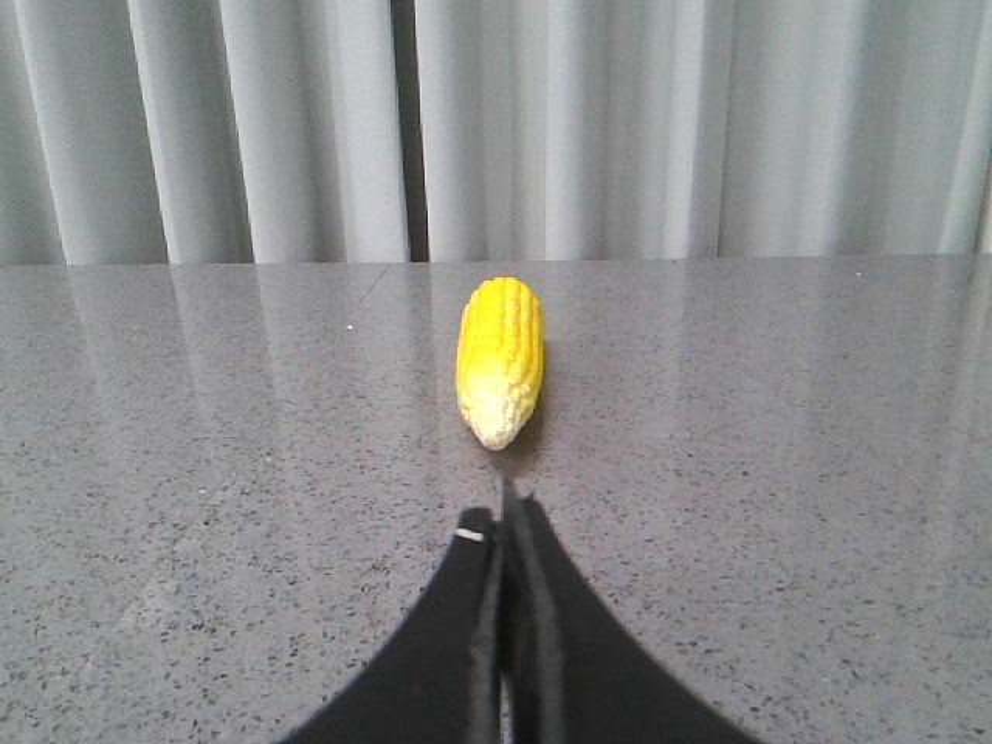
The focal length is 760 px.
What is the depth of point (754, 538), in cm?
29.6
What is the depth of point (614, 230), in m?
0.730
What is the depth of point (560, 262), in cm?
72.6
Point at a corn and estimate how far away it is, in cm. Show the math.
Position in the image: (501, 341)
Edges: (458, 363), (543, 363)
Size in the image = 543 - 458 = 85 px
True size: about 4.4 cm
Depth = focal length * true size / size in the image = 760 * 4.4 / 85 = 39.3 cm
